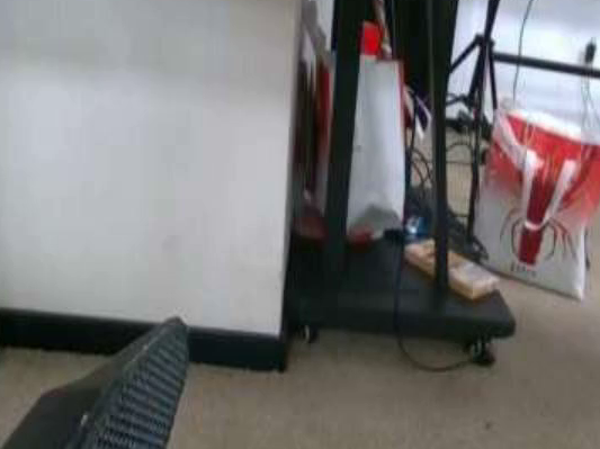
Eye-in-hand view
Determine whether the bag at (551, 170) is wider than 0.5m. Return a boolean. -> false
